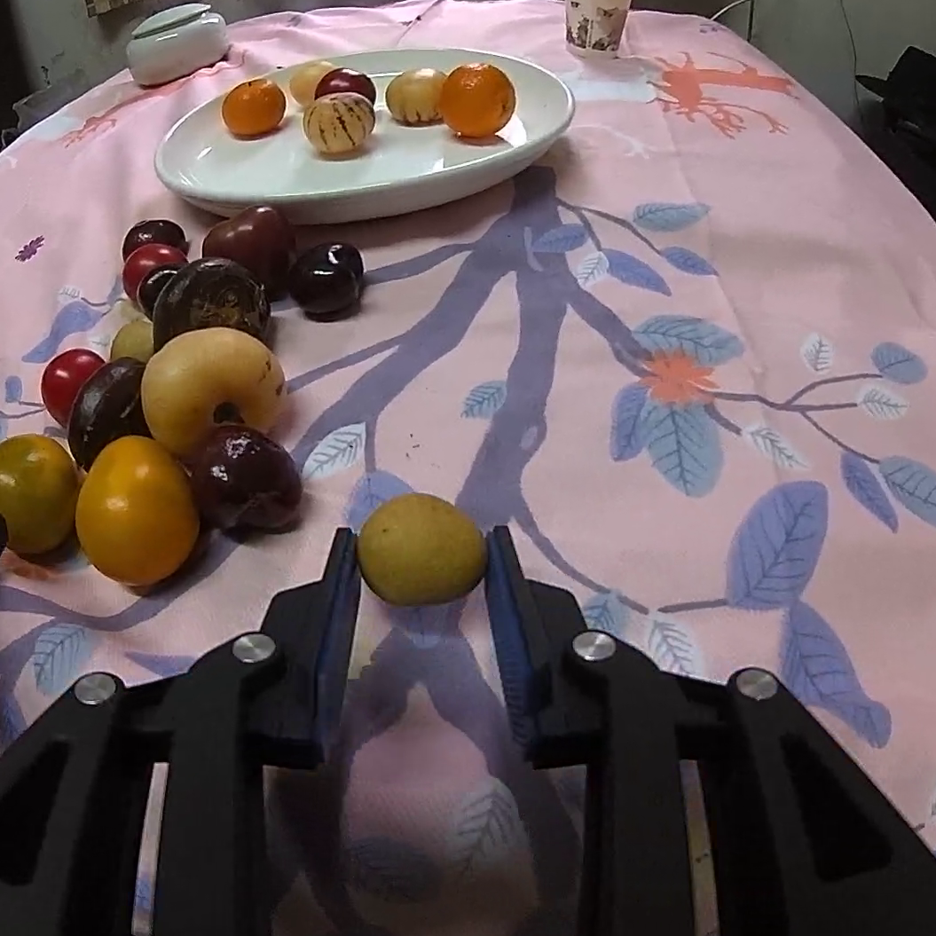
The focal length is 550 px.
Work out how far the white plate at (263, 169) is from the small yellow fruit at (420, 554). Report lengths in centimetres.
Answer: 27.7
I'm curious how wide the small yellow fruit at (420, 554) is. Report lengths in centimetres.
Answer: 2.7
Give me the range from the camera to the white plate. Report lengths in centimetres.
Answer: 29.8
